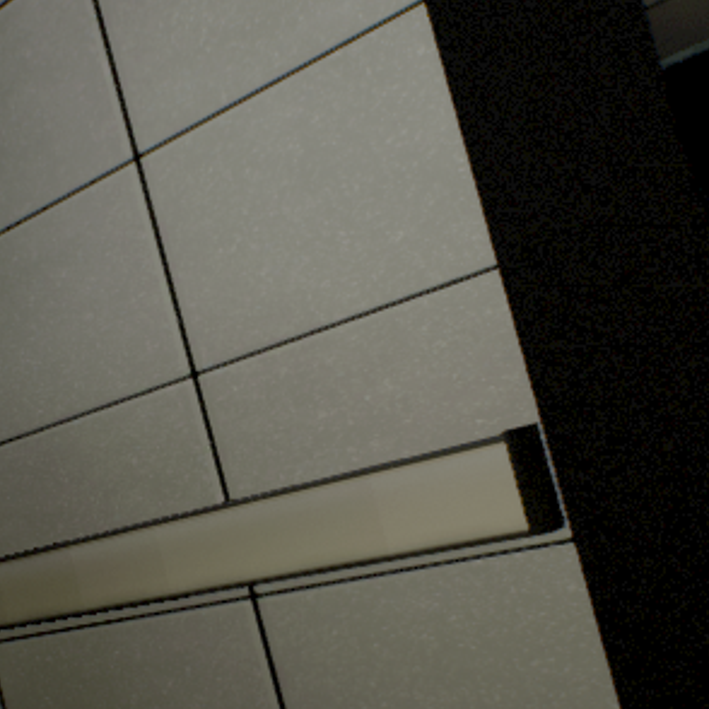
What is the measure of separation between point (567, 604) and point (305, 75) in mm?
1082

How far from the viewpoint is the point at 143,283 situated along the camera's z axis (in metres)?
1.67

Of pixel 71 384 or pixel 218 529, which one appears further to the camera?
pixel 71 384

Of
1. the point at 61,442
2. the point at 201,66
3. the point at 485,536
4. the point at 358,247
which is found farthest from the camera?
the point at 61,442

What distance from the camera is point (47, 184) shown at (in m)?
1.76

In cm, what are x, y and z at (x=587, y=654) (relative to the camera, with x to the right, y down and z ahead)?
(39, 52, 136)

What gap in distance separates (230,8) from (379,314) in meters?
0.69

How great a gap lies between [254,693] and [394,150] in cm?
112

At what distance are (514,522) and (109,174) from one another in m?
1.12

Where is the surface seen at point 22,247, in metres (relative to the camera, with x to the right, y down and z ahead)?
(-0.80, -0.26, 1.78)

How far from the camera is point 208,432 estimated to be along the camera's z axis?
161 centimetres

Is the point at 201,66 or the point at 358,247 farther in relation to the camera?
the point at 201,66

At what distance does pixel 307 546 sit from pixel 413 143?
0.77 meters

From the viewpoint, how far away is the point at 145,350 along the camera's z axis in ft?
5.46

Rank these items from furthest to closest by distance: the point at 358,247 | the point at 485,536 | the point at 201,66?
the point at 201,66, the point at 358,247, the point at 485,536

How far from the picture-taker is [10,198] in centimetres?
180

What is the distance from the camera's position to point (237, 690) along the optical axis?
1573 mm

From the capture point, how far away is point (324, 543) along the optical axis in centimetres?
147

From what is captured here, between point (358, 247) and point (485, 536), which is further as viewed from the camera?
point (358, 247)

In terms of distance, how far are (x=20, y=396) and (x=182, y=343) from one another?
48 cm

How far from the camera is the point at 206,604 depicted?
160cm

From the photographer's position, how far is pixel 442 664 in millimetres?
1438

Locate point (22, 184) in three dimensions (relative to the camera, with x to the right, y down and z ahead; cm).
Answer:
(-79, -40, 178)
